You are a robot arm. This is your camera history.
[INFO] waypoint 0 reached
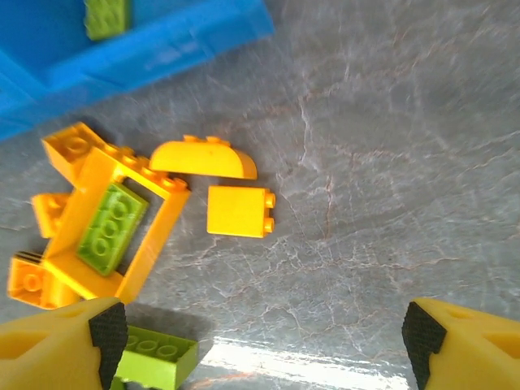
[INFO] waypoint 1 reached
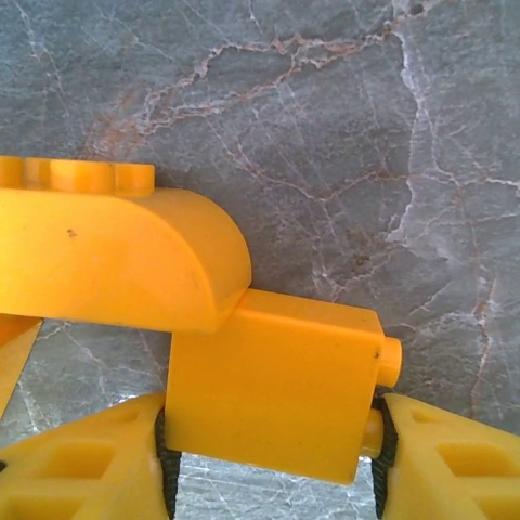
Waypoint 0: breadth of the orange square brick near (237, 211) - 4.1 centimetres.
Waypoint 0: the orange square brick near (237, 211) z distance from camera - 20.6 centimetres.
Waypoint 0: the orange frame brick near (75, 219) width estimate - 7.1 centimetres.
